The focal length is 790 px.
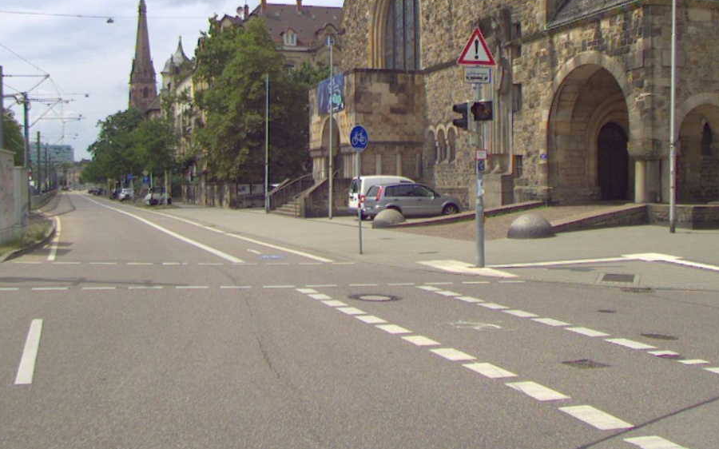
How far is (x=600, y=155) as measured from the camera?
30.7m

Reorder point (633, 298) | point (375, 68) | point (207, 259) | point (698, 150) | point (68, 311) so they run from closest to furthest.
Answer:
1. point (68, 311)
2. point (633, 298)
3. point (207, 259)
4. point (698, 150)
5. point (375, 68)

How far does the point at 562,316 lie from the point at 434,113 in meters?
29.6

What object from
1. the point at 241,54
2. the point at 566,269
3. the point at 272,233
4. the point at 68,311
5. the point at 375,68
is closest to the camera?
the point at 68,311

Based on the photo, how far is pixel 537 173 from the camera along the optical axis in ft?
99.3

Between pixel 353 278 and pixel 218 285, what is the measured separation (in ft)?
8.16

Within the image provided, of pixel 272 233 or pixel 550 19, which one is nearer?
pixel 272 233

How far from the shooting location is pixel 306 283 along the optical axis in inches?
487

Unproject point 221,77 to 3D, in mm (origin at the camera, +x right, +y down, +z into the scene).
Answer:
(-9466, -9701, 53352)

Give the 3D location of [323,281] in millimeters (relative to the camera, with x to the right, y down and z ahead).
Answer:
(-580, 868, 12652)

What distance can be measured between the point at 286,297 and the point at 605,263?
769 cm

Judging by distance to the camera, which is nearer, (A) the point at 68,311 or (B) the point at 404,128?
(A) the point at 68,311

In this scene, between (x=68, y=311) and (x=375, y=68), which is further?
(x=375, y=68)

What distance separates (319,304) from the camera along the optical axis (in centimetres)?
1010

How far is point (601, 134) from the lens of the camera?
30653 mm

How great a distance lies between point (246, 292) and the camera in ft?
36.3

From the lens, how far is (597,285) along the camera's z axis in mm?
12883

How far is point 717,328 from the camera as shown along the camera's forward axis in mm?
8721

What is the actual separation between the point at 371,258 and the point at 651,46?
12742mm

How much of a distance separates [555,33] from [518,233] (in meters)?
10.1

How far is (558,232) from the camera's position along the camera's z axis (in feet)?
71.7

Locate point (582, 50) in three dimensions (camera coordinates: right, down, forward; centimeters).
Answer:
(757, -572, 2744)

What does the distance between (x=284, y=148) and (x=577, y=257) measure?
36.2 m
